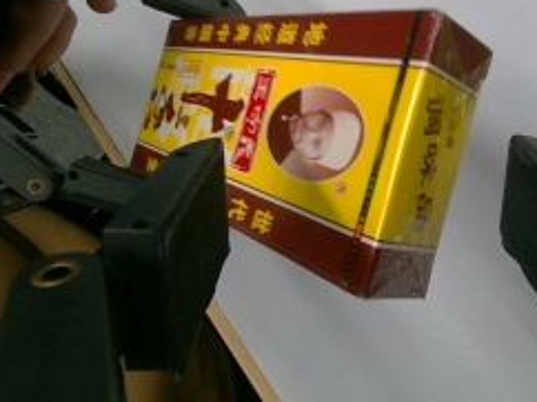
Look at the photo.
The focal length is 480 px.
I need the width of the box at pixel <333, 96>. Report lengths in inches. Digits only. Answer: 2.3
what is distance of the box at pixel <333, 96> to the camera
Report lengths in inches. Digits only. Answer: 4.3
